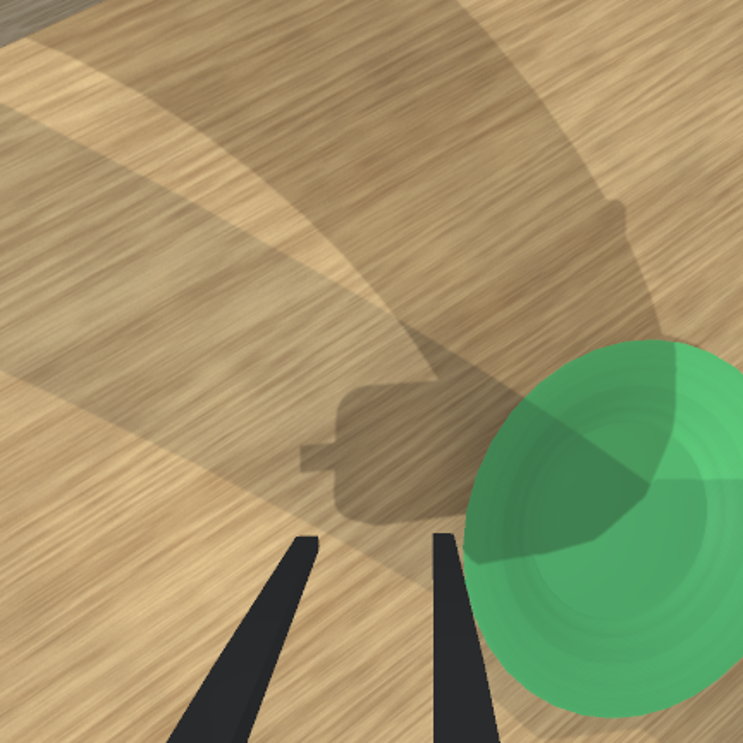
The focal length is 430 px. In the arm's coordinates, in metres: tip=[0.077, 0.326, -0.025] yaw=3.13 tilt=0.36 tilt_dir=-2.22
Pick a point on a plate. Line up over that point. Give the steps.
Plate: at (632, 528)
Spot straight below the gripper: (361, 478)
Offset right in the image ≈ 0.125 m
Offset up in the image ≈ -0.032 m
Image right, in the arm's axes = (cos(yaw), sin(yaw)) = (cos(3.13), sin(3.13)) = (-1.000, 0.012)
Image up, in the arm's axes = (-sin(yaw), cos(yaw)) = (-0.012, -1.000)
Move = offset right * image right + offset up * image up = 0.125 * (-1.000, 0.012) + (-0.032) * (-0.012, -1.000) = (-0.125, 0.034) m
Goal = tip + move = (0.077, 0.326) + (-0.125, 0.034) = (-0.048, 0.360) m
Length of the move = sqrt((-0.125)^2 + 0.034^2) = 0.130 m
Already lined up (within 0.02 m)? 0.130 >= 0.02, so no
